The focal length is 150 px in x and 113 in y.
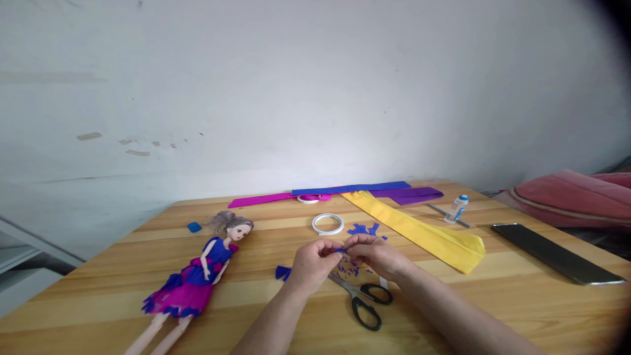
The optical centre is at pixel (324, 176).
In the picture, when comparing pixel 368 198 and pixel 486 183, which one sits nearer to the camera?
pixel 368 198

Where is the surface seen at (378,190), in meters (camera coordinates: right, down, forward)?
(0.223, 0.077, 0.638)

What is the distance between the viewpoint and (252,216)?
0.522 metres

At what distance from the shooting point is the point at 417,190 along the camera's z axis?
24.20 inches

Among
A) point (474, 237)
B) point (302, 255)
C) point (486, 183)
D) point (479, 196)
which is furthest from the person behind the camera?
point (486, 183)

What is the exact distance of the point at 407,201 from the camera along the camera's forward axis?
0.558 metres

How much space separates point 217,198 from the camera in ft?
2.140

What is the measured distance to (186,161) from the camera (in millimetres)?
570

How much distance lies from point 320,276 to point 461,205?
0.417 m

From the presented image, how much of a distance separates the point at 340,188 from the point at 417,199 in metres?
0.290

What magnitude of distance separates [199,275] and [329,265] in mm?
257

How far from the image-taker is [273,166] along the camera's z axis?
0.624m

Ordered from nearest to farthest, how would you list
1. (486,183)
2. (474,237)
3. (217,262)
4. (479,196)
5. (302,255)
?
(302,255) < (217,262) < (474,237) < (479,196) < (486,183)

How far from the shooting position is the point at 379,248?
0.267 metres

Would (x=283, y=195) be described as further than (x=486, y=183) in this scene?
No

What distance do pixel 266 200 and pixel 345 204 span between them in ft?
1.008

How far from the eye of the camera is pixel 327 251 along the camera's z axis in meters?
0.314

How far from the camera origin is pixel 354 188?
660mm

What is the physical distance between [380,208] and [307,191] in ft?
0.937

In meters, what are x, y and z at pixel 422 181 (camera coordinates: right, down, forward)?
(0.424, 0.030, 0.668)

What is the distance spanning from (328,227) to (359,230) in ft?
0.283

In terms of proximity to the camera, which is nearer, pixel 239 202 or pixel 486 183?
pixel 239 202

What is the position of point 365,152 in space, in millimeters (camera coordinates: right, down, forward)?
(170, -129, 638)
